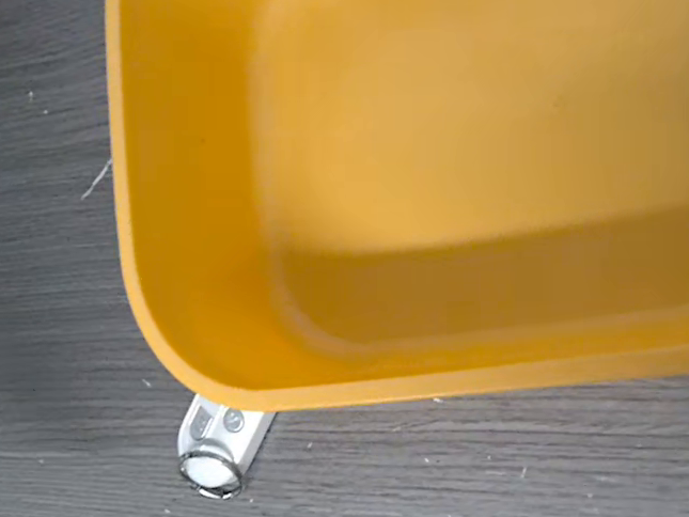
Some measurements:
Quick one: depth of the spot at pixel (11, 428) in inches?
13.8 inches
Report the depth value at the spot at pixel (267, 91). (Unit: inches)
10.9 inches
I need to know: is the spot at pixel (267, 259) over 18 inches from the camera? (Y/N)
N
Any idea how far the spot at pixel (526, 417) is from the spot at pixel (267, 91) in inches?
5.7 inches
Tell me the distance from the viewpoint to the spot at pixel (675, 497). (Unit: inches)
7.8 inches
What's the as-the-crow-flies distance from the spot at pixel (131, 229) to the spot at pixel (675, 497) in inches?
7.1 inches
i need the depth for the spot at pixel (487, 455)
(Unit: inches)
9.0 inches
Looking at this photo, what's the depth of the spot at pixel (526, 417) in inches?
8.8 inches
